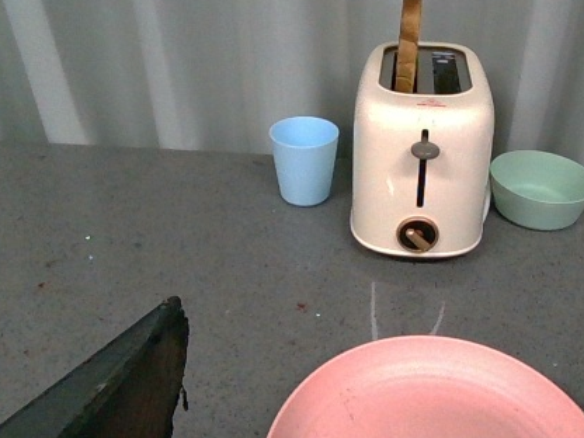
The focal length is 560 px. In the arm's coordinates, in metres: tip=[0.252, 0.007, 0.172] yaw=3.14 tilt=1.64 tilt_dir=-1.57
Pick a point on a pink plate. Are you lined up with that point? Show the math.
Pink plate: at (444, 437)
Where the gripper would land if lowered vertically: below the image
Error right in the image: about 0.054 m
Error up in the image: about 0.200 m
Image right, in the arm's axes = (cos(yaw), sin(yaw)) = (cos(3.14), sin(3.14)) = (-1.000, 0.002)
Image up, in the arm's axes = (-sin(yaw), cos(yaw)) = (-0.002, -1.000)
Move = error right * image right + error up * image up = 0.054 * (-1.000, 0.002) + 0.200 * (-0.002, -1.000) = (-0.054, -0.200) m
New position = tip + move = (0.252, 0.007) + (-0.054, -0.200) = (0.198, -0.193) m
Length of the move = sqrt((-0.054)^2 + (-0.200)^2) = 0.207 m
Lined up (within 0.02 m)? 0.207 >= 0.02, so no
